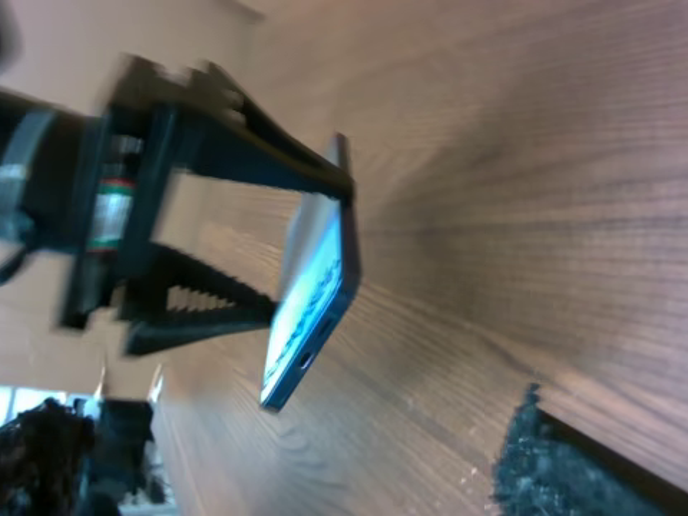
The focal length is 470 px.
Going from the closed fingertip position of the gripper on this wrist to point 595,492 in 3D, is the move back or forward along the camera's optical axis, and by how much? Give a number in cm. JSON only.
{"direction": "back", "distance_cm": 2.2}

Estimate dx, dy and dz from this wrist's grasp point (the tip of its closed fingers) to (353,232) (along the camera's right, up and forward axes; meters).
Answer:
(0.013, 0.044, 0.094)

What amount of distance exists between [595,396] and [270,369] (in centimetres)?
16.6

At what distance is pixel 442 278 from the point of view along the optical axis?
0.348m

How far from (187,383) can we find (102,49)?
59.5 cm

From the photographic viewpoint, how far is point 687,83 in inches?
9.67

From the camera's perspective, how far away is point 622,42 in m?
0.277

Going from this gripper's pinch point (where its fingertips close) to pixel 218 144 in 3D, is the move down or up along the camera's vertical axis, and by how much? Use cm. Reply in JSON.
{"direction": "up", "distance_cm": 7.2}

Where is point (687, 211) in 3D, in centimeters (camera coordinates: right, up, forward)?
(16.0, 2.2, 23.3)

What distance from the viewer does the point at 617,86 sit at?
273mm

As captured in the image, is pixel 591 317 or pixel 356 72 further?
pixel 356 72

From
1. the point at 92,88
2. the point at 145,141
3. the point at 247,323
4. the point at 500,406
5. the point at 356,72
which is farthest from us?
the point at 92,88

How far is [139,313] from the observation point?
19.7cm

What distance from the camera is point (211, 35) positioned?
0.854 meters

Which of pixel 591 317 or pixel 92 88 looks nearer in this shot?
pixel 591 317

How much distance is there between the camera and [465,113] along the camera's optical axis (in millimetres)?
364

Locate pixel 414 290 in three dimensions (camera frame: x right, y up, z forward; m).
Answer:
(0.054, -0.025, 0.369)

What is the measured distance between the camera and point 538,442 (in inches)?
3.41

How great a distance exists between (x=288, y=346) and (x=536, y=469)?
0.120 meters

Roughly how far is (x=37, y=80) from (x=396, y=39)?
24.41 inches

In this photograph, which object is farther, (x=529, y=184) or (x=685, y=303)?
(x=529, y=184)

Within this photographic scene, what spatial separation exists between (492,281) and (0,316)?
77.7 cm

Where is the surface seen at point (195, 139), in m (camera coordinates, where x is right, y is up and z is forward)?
(-0.048, 0.038, 0.146)

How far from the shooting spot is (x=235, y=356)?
0.618 meters

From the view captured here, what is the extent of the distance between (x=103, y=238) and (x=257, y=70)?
0.722 meters

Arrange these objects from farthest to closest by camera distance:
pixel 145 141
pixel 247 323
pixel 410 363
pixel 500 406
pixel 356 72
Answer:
1. pixel 356 72
2. pixel 410 363
3. pixel 500 406
4. pixel 247 323
5. pixel 145 141

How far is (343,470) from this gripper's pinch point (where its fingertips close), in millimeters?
331
